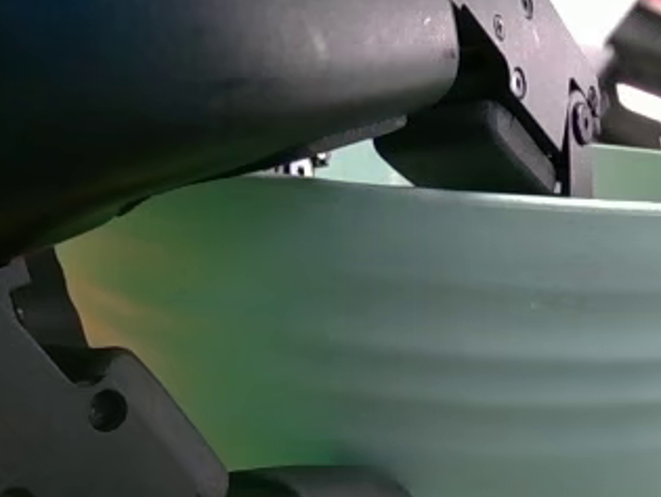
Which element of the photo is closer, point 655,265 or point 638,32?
point 655,265

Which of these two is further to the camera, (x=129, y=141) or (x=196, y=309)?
(x=196, y=309)

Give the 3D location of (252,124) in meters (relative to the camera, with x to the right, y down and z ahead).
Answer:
(-0.006, -0.009, 0.065)

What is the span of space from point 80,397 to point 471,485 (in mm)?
52

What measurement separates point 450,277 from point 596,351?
0.021 metres

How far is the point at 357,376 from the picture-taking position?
99 millimetres

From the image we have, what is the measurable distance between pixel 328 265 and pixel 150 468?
29 mm

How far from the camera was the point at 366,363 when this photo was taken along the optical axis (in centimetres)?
9.8

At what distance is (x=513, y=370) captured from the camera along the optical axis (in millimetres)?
95

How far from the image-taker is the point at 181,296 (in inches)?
4.11

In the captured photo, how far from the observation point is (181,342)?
10.7 centimetres

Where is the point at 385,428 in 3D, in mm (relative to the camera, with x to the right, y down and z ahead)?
(7, 22, 101)

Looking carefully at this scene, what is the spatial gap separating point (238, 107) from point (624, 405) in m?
0.064

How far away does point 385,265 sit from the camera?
92 millimetres

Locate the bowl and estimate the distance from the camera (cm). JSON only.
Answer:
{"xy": [508, 378], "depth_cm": 9.5}

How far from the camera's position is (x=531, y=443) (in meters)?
0.100

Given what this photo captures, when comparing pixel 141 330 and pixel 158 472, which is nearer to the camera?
pixel 158 472

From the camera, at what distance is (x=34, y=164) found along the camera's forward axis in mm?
57
